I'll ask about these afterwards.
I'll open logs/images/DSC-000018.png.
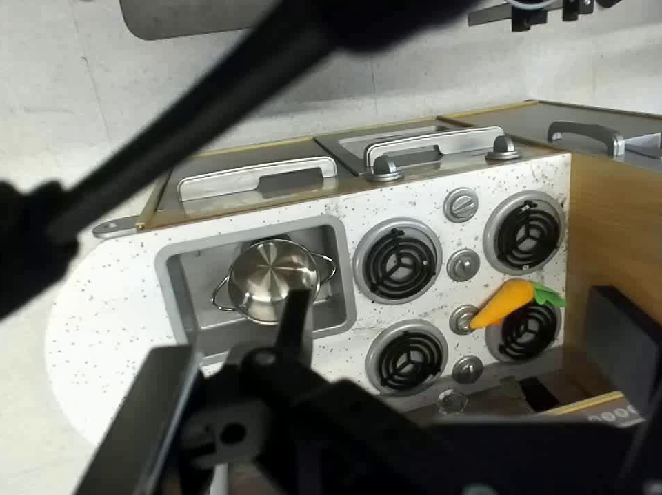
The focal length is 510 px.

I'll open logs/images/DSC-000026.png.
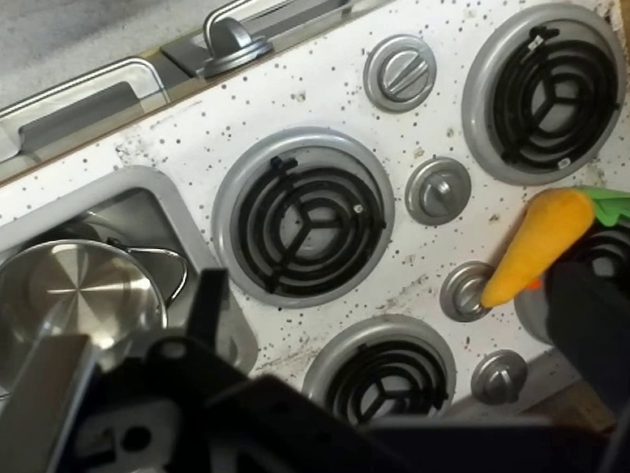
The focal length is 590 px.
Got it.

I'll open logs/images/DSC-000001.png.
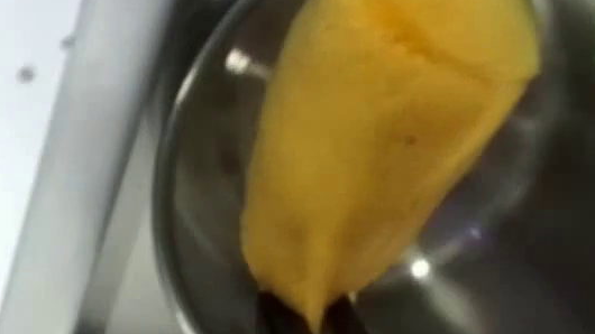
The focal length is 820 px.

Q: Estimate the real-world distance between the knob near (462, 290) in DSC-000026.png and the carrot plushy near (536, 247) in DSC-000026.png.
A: approximately 2.7 inches
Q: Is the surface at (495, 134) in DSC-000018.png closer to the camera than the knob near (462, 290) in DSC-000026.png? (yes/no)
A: no
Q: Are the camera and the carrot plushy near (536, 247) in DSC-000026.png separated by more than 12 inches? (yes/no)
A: yes
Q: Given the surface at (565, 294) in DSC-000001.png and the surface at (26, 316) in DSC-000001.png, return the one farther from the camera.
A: the surface at (565, 294) in DSC-000001.png
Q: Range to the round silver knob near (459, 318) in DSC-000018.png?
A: approximately 31.6 inches
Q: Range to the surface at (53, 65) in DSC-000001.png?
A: approximately 5.6 inches
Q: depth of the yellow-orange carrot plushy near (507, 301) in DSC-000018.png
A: approximately 30.9 inches
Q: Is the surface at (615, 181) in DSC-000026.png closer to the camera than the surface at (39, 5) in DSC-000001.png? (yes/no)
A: no
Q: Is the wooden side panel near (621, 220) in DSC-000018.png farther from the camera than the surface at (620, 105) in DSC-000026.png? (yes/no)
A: yes
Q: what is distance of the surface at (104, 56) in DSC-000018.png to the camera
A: approximately 43.3 inches
